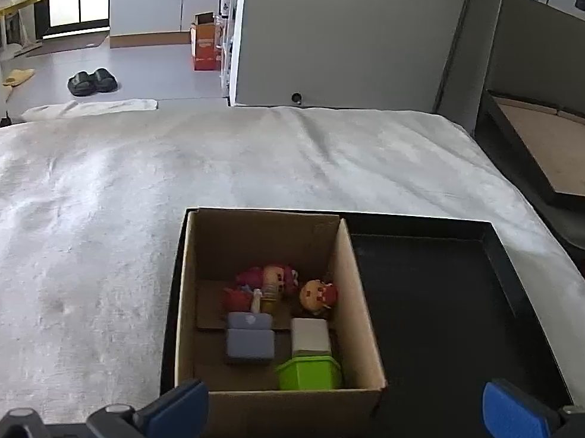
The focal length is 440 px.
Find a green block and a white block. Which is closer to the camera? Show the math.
Green block: pixel (304, 374), depth ≈ 32.9 cm
White block: pixel (311, 333), depth ≈ 38.9 cm
Comparison: 32.9 < 38.9
Closer to the camera: green block
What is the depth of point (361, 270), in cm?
49.5
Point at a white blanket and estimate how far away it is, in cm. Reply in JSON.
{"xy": [27, 245], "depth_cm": 43.0}
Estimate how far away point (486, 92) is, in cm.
87.3
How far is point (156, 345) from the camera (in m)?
0.375
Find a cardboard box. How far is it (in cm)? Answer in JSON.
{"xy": [225, 243], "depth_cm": 40.3}
